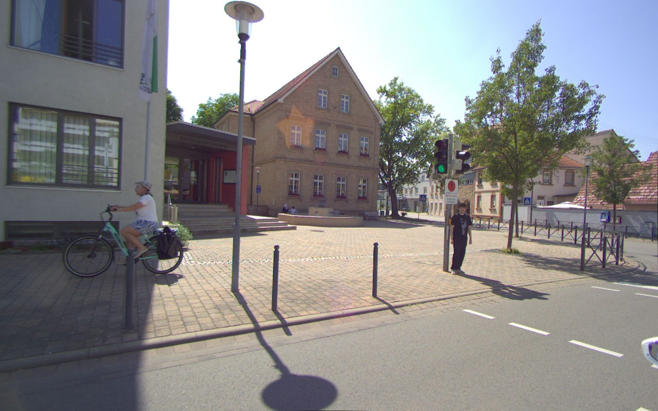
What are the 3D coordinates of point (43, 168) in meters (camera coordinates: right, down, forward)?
(-7.63, -1.01, 8.95)

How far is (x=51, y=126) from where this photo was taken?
9013mm

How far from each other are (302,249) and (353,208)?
2356 centimetres

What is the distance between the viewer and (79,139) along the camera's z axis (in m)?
9.35

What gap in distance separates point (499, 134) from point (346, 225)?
991cm

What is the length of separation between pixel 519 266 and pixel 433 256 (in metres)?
2.26

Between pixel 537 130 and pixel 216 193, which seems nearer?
pixel 537 130

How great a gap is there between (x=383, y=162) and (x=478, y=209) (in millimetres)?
16277

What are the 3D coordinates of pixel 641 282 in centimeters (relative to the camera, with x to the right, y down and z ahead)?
(707, 163, 768)

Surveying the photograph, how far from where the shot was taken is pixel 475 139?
471 inches

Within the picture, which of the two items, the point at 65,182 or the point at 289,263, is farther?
the point at 65,182

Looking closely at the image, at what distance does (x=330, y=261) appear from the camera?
27.8 feet

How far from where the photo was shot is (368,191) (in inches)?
1361

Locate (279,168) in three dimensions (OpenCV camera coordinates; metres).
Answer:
(-4.55, -3.30, 29.48)

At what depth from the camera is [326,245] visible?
1139 cm

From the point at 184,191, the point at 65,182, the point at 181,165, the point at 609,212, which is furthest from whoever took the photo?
the point at 609,212

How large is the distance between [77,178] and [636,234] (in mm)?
32255

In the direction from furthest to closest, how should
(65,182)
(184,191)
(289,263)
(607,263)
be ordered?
(184,191), (607,263), (65,182), (289,263)

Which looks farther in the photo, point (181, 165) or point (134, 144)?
point (181, 165)

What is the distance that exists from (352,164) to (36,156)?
26438 mm

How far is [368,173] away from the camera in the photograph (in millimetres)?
34465

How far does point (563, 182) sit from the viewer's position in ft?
141

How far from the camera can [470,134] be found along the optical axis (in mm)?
12687
